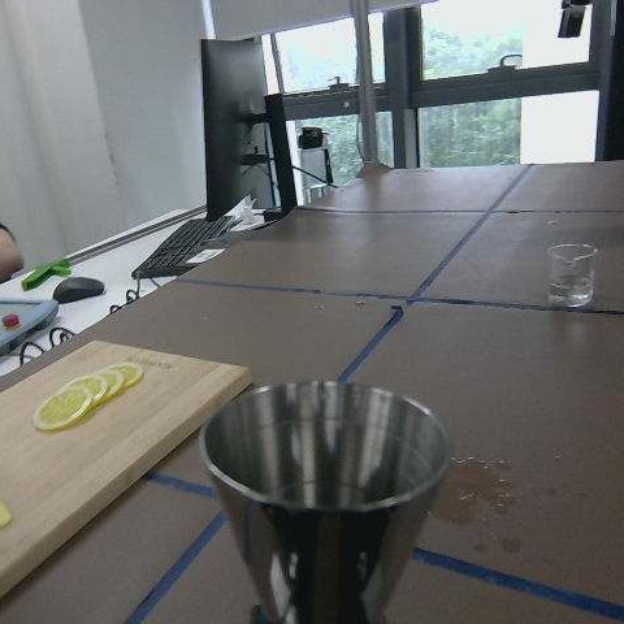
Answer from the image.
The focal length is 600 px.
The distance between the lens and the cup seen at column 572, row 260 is 25.5 inches.
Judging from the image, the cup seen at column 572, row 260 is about 2.8 inches long.
